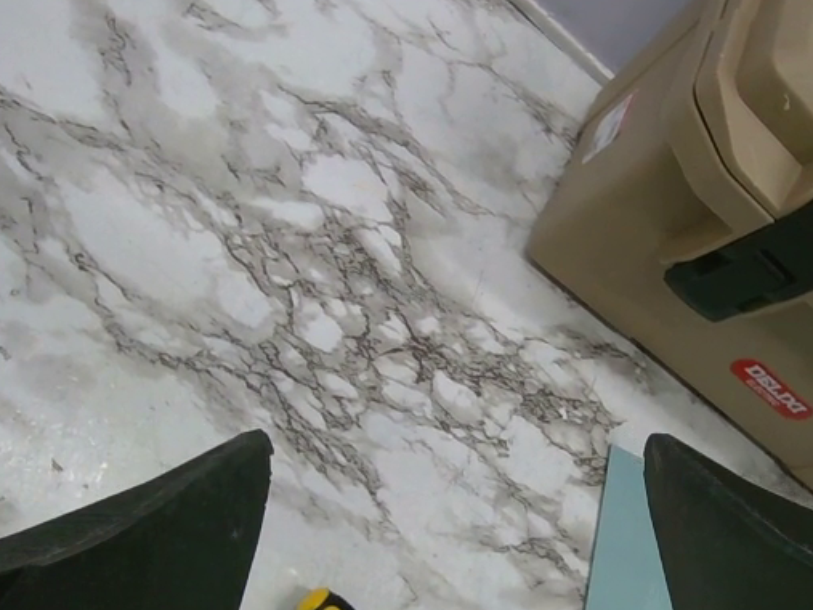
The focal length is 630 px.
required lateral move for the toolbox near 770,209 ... Right
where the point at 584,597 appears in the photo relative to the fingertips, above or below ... Below
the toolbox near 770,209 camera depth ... 30.3 centimeters
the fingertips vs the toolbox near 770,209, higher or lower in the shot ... Lower
